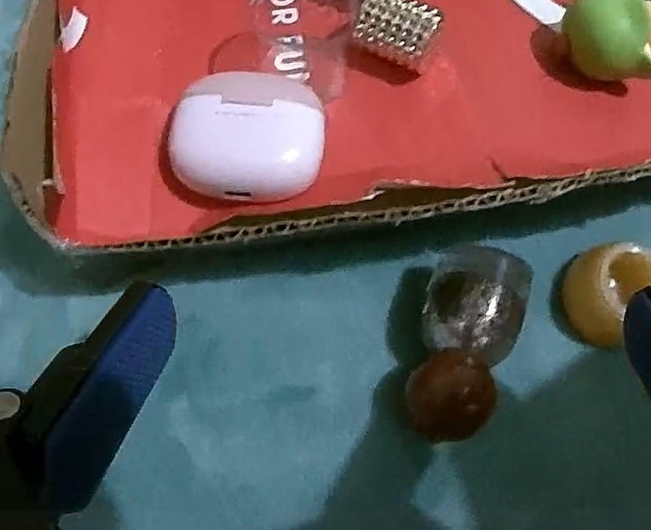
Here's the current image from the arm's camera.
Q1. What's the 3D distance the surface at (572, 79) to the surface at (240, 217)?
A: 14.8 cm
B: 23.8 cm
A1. A: 14.8 cm

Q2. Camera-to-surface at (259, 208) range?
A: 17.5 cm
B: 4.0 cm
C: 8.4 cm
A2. A: 17.5 cm

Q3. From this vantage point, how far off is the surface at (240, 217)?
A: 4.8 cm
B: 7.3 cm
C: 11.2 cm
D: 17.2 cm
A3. D: 17.2 cm

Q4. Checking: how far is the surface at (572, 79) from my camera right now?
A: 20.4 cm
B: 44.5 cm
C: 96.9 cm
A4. A: 20.4 cm

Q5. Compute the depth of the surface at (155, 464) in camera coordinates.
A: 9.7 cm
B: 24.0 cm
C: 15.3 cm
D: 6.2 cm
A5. C: 15.3 cm

